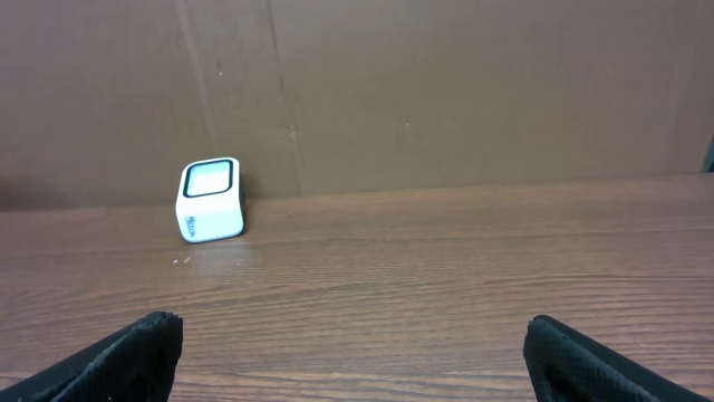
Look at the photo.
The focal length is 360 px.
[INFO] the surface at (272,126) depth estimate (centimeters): 60.8
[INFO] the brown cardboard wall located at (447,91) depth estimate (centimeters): 55.7
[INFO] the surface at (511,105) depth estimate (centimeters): 55.7
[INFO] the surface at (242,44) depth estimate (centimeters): 55.5
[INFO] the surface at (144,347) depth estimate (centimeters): 7.9
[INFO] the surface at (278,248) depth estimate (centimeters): 49.6
